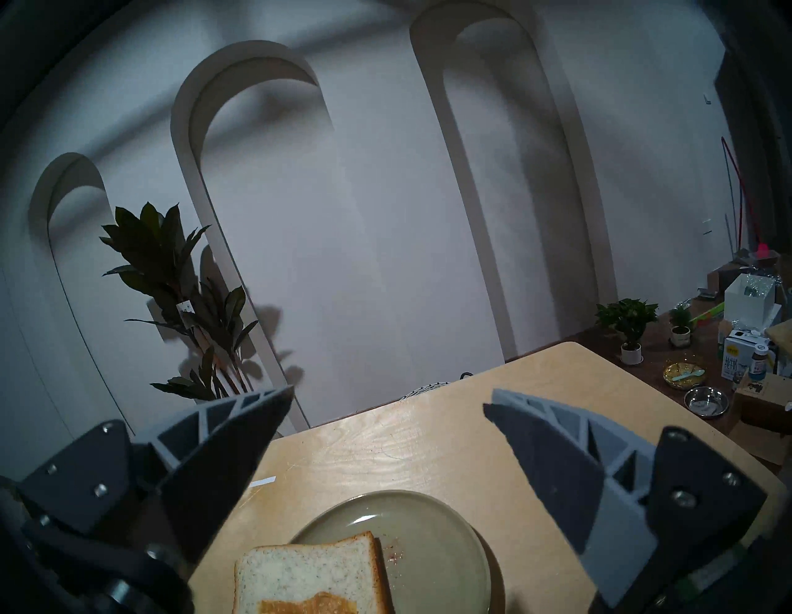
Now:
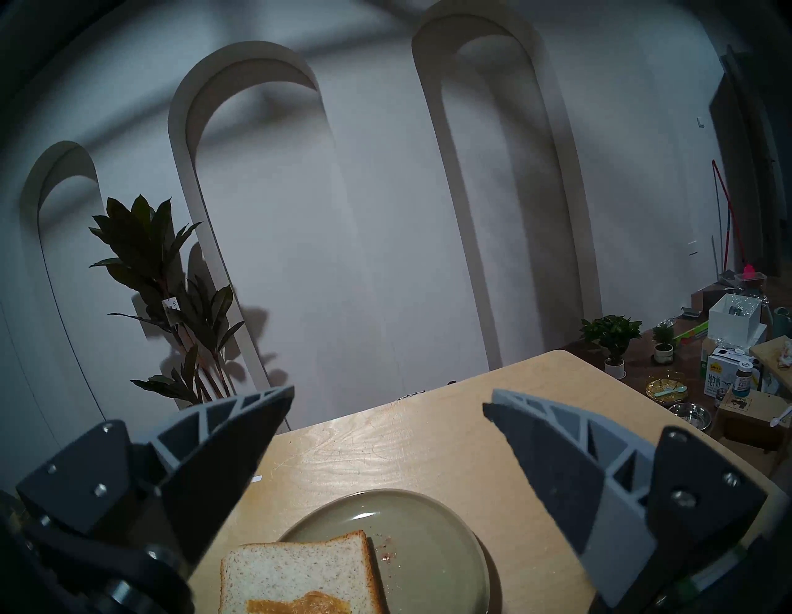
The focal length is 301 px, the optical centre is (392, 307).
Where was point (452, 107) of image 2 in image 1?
[455, 94]
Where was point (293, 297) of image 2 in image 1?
[305, 294]
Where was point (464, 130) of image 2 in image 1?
[468, 116]
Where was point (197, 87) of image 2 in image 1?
[197, 91]
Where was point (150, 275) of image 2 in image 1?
[163, 280]
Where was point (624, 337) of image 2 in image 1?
[640, 321]
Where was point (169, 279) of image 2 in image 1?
[182, 283]
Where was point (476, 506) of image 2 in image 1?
[482, 506]
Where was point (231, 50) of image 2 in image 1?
[229, 51]
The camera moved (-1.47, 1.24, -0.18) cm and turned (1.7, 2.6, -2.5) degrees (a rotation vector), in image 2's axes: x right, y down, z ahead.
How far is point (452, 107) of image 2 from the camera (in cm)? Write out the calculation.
Match in image 1: (455, 94)
Lens distortion: too large to triangulate
Depth by eye ≈ 161.7 cm
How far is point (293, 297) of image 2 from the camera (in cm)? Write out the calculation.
Match in image 1: (305, 294)
Lens distortion: small
Corrected for the turn = (305, 294) rotated by (-1.7, -2.6, 2.5) degrees = (291, 299)
Shift in x = 291 − 293 = -2 px, too small to triangulate
Depth by eye ≈ 172.5 cm
